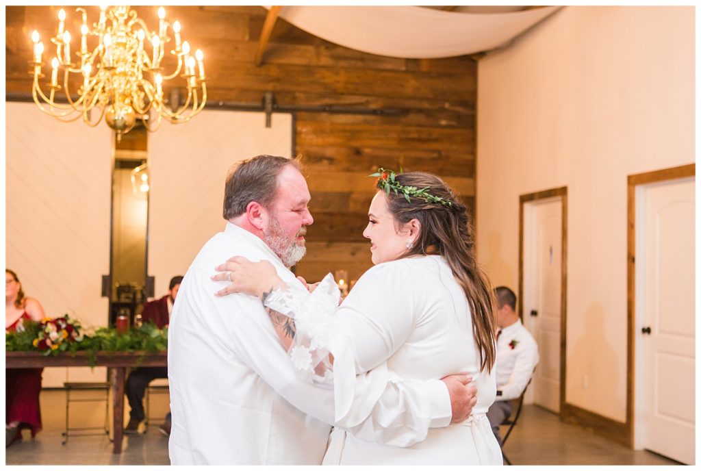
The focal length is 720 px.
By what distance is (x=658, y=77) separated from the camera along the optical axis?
19.5 ft

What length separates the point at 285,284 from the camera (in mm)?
1882

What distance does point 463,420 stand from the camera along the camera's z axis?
6.23 ft

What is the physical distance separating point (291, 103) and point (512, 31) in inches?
124

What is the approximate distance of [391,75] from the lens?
31.3 ft

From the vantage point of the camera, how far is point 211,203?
29.7 ft

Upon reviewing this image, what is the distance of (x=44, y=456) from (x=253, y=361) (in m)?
4.42

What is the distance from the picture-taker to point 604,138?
673 cm

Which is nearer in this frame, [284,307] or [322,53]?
[284,307]

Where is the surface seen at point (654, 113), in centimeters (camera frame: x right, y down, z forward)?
(251, -100, 597)

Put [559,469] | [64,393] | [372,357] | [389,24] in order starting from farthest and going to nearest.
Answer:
[64,393], [389,24], [559,469], [372,357]

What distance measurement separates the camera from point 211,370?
6.34ft

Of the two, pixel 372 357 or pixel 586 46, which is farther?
pixel 586 46

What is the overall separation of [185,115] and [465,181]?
3.76 meters

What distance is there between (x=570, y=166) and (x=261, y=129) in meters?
3.87

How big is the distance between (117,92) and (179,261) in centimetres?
357

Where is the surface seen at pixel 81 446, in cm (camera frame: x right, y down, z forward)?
(-218, 171, 588)

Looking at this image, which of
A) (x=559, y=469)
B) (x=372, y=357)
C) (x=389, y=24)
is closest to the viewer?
(x=372, y=357)

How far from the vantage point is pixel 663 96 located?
586 centimetres

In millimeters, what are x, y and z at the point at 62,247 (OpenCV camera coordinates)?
(-3475, 145, 8750)

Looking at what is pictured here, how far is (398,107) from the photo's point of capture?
9562 mm

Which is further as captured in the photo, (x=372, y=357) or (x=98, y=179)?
(x=98, y=179)

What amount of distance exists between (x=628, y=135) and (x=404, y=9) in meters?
2.23
